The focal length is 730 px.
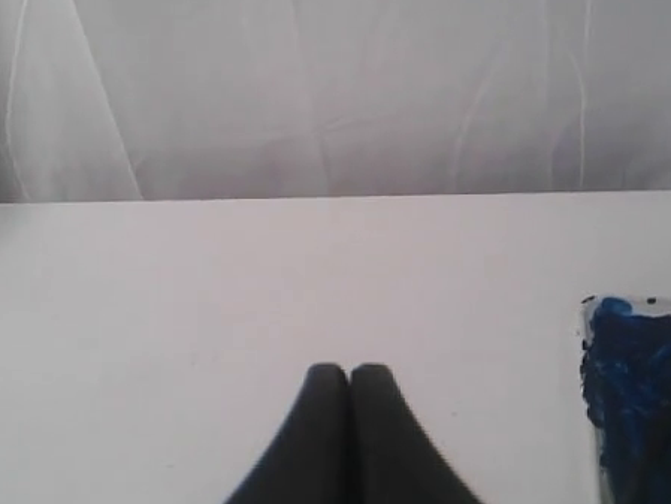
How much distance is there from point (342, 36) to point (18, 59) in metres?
0.43

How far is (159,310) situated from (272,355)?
0.15 metres

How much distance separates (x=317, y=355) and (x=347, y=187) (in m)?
0.38

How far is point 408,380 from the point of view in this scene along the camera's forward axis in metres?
0.60

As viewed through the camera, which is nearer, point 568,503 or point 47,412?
point 568,503

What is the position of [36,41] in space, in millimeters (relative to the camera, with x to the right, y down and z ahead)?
(-381, -269, 938)

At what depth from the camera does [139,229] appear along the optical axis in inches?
34.54

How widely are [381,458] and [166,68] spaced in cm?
90.5

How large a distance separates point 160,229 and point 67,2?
1.015 feet

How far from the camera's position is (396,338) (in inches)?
25.64

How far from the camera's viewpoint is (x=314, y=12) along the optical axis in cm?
85.9

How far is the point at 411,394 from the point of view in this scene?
23.29 inches

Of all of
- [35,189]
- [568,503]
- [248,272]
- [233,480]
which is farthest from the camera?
[35,189]

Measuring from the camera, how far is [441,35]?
84.9cm

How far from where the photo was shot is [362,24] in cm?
85.7

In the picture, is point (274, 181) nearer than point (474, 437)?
No

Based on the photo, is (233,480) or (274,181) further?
(274,181)

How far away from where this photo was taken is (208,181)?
3.285 ft

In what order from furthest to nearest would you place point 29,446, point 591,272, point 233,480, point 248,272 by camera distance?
1. point 248,272
2. point 591,272
3. point 29,446
4. point 233,480

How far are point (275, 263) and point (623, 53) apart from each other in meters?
0.46

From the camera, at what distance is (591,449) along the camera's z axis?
52.6cm

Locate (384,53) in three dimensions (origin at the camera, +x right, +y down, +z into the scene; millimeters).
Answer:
(59, -238, 871)

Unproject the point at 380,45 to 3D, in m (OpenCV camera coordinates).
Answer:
(0.053, -0.246, 0.866)
